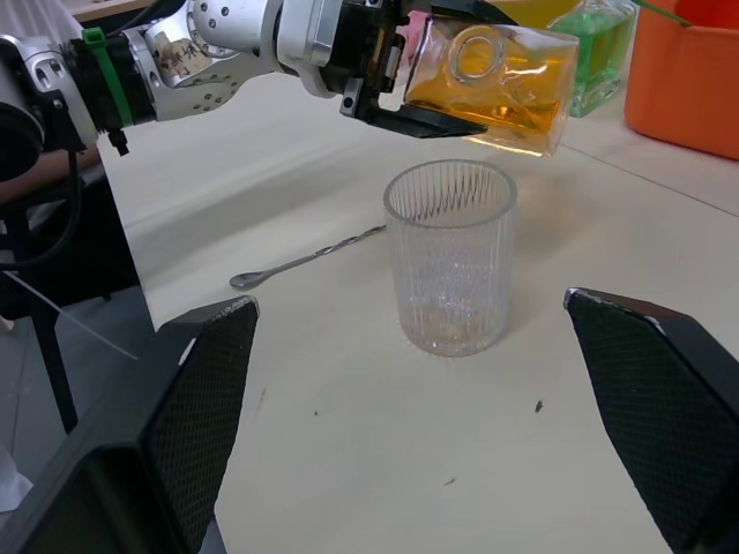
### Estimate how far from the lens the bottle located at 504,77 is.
252 mm

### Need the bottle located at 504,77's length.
91 mm

